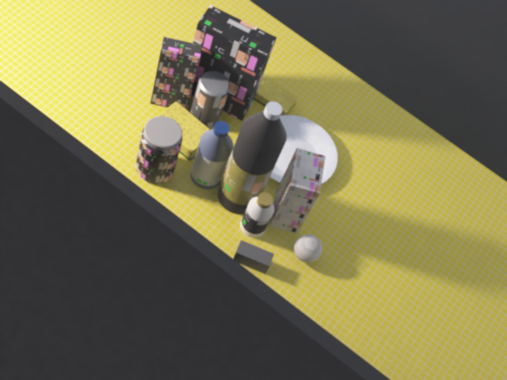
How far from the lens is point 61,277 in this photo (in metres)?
1.341

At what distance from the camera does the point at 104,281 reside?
1245 mm

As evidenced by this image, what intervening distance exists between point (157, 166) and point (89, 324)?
382 millimetres

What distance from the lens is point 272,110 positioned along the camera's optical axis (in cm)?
148.9

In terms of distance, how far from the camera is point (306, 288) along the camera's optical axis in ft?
5.492

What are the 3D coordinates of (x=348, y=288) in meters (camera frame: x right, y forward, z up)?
(0.192, 1.695, -0.200)

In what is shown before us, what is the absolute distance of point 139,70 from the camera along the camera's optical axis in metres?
1.864

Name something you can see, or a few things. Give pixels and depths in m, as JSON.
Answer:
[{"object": "jar", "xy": [158, 150], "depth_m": 1.617}, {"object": "bottle", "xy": [253, 158], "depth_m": 1.556}]

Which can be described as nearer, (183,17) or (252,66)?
(252,66)

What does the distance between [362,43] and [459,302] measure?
1542mm

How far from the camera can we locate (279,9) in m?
3.070

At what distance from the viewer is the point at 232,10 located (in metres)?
2.021

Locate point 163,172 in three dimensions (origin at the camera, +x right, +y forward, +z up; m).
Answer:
(-0.181, 1.682, 0.036)

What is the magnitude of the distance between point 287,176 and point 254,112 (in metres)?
0.276

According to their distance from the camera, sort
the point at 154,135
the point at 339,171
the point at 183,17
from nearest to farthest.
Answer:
1. the point at 154,135
2. the point at 339,171
3. the point at 183,17

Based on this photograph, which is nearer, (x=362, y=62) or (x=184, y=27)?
(x=184, y=27)

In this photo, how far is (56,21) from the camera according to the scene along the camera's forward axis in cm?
188.2

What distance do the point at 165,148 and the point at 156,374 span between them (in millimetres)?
453
